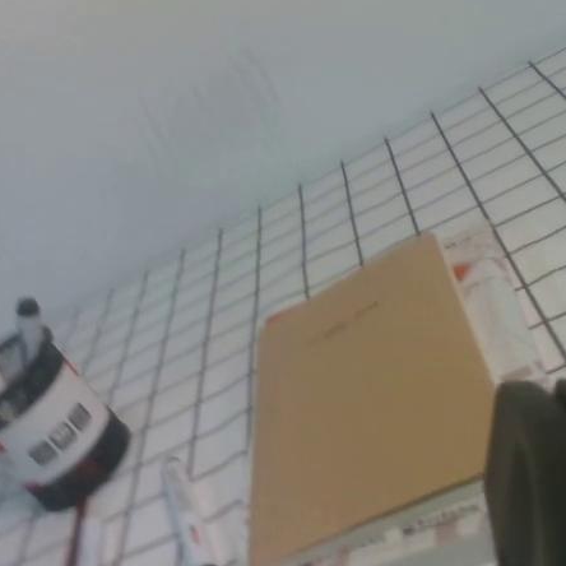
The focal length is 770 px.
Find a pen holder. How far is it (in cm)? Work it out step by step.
Location: (63, 442)
Edges: (1, 454), (87, 385)
Size in the image = sqrt((87 - 1)^2 + (454 - 385)^2) = 110 px
Real size ≈ 7.4 cm
Depth = focal length * real size / size in the image = 770 * 7.4 / 110 = 51.8 cm
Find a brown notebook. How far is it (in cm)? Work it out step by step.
Location: (375, 385)
Edges: (254, 443), (477, 345)
Size in the image = sqrt((477 - 254)^2 + (443 - 345)^2) = 244 px
Real size ≈ 13.8 cm
Depth = focal length * real size / size in the image = 770 * 13.8 / 244 = 43.5 cm
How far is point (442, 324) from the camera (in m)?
0.423
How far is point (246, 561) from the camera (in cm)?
38.2
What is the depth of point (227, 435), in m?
0.510
